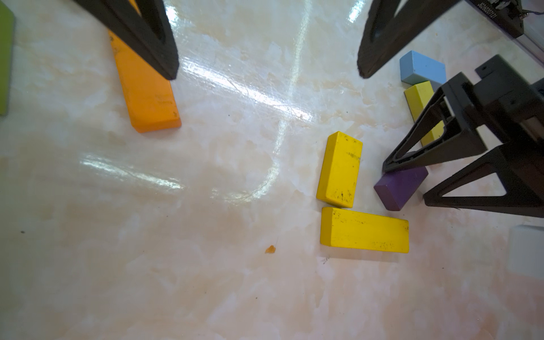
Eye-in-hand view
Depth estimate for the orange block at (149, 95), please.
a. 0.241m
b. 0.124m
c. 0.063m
b

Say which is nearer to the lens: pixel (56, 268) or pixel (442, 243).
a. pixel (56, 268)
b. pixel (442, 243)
a

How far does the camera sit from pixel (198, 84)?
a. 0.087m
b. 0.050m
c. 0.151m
c

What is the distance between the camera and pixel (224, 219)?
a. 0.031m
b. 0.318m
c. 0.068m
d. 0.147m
d

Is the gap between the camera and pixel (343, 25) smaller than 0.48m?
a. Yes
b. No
a

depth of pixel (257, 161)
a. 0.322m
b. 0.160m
b

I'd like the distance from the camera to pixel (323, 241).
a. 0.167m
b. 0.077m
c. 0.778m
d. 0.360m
a

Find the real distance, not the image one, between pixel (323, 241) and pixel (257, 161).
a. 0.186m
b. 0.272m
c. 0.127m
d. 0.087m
d

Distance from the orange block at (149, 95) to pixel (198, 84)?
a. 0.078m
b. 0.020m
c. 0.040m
c

